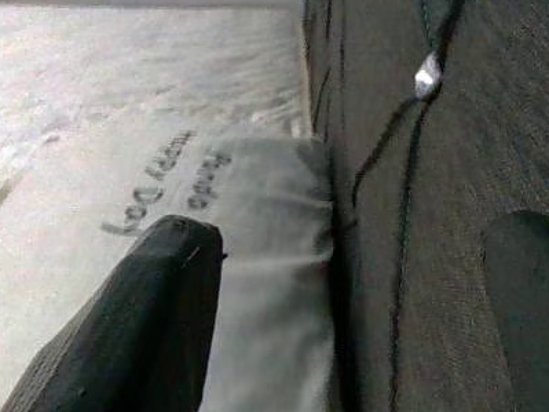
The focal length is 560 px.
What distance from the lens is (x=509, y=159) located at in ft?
0.427

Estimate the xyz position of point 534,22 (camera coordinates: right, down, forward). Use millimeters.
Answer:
(58, -41, 119)

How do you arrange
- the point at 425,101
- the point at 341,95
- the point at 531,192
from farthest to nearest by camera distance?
1. the point at 341,95
2. the point at 425,101
3. the point at 531,192

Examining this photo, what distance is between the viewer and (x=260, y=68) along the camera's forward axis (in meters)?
0.955

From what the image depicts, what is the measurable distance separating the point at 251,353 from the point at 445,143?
0.203 m

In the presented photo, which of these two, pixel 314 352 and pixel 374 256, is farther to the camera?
pixel 314 352

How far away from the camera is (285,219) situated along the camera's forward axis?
44.9 centimetres

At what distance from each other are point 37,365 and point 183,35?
1.075m

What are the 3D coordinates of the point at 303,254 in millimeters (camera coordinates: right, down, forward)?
(23, 36, 426)

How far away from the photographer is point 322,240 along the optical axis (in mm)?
462

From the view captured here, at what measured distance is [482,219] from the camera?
0.147 meters

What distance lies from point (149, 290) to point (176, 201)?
35.6cm

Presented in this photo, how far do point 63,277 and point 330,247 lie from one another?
20.6cm

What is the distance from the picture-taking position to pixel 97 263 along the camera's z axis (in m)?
0.375

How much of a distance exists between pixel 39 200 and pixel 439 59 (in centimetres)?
36.9

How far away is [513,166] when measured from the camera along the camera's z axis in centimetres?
12.8

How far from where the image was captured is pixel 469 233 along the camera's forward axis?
15.6 centimetres

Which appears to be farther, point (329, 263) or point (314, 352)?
point (329, 263)

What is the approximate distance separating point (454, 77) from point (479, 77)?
0.073 ft

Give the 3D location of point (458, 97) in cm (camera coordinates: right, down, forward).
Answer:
(5.7, -3.4, 16.8)

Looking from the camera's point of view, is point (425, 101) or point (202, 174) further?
point (202, 174)

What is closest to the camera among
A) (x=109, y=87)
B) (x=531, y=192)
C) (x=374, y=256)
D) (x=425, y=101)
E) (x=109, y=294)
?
(x=109, y=294)

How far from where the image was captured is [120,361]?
64 mm
